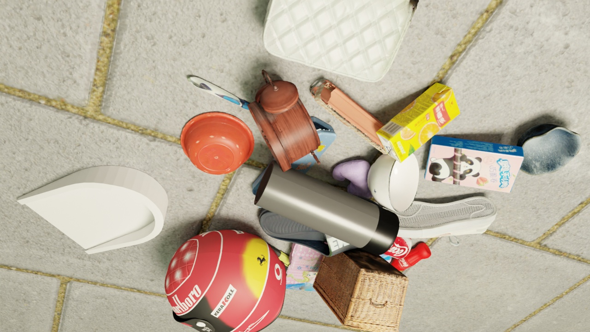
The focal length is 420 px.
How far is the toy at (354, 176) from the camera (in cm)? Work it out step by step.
Edges: (332, 172), (368, 172)
True span parallel to the image plane ≈ 7.0 cm
Span in the image = 368 − 332 = 36 px
Depth = focal length × true span ÷ span in the image = 420 × 7.0 ÷ 36 = 81.7 cm
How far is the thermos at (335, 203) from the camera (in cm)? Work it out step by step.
Edges: (261, 180), (396, 238)
True span parallel to the image plane ≈ 25.5 cm
Span in the image = √((396 − 261)² + (238 − 180)²) = 147 px
Depth = focal length × true span ÷ span in the image = 420 × 25.5 ÷ 147 = 72.9 cm
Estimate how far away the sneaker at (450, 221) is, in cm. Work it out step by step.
Edges: (399, 222), (496, 212)
True span parallel to the image plane ≈ 20.2 cm
Span in the image = √((496 − 399)² + (222 − 212)²) = 98 px
Depth = focal length × true span ÷ span in the image = 420 × 20.2 ÷ 98 = 86.6 cm
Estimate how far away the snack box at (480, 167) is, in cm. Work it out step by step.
Edges: (427, 156), (519, 169)
True span parallel to the image plane ≈ 16.9 cm
Span in the image = √((519 − 427)² + (169 − 156)²) = 93 px
Depth = focal length × true span ÷ span in the image = 420 × 16.9 ÷ 93 = 76.3 cm
